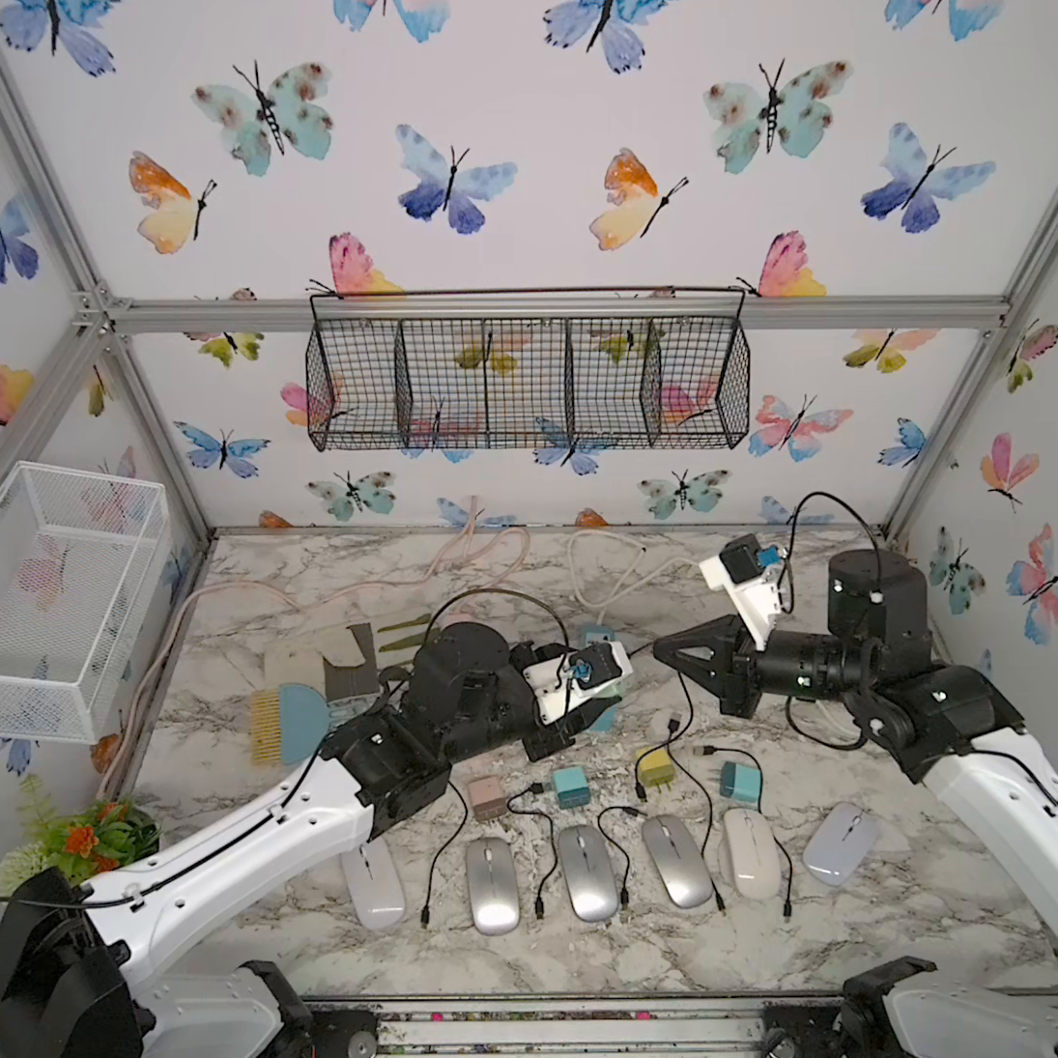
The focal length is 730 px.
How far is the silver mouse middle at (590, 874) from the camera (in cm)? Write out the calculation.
True size ≈ 11.0 cm
Opposite edges: (581, 825), (600, 922)
Size in the image = √((600 − 581)² + (922 − 825)²) = 99 px
Distance from the camera = focal length × true size / size in the image = 730 × 11.0 / 99 = 81.1 cm
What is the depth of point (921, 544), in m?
1.216
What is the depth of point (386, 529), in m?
1.269
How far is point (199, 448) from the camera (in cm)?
114.3
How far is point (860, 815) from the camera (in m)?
0.899
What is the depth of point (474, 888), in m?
0.855
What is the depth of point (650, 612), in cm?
112.7
